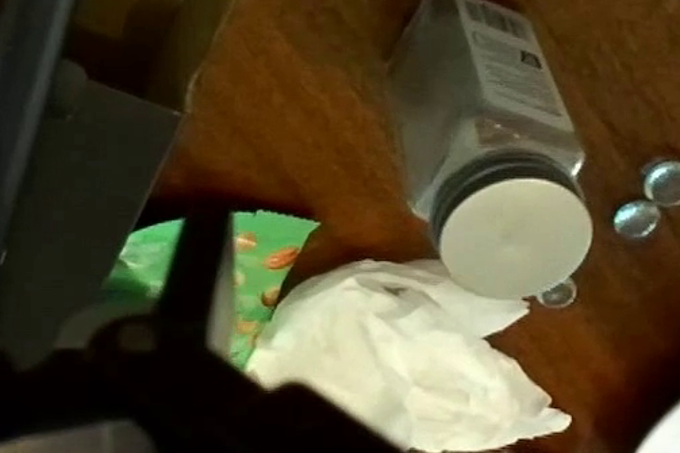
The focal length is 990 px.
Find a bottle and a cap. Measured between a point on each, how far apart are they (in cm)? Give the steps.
Bottle: pixel (480, 88), depth ~ 28.9 cm
Cap: pixel (514, 240), depth ~ 27.2 cm
Difference across the image ~ 4.3 cm
Depth difference = 28.9 - 27.2 = 1.7 cm
Straight-line distance = sqrt(difference across the image**2 + depth difference**2) = sqrt(4.3**2 + 1.7**2) = 4.6 cm
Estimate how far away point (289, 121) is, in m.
0.377
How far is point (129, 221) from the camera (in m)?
0.318
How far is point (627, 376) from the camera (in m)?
0.470
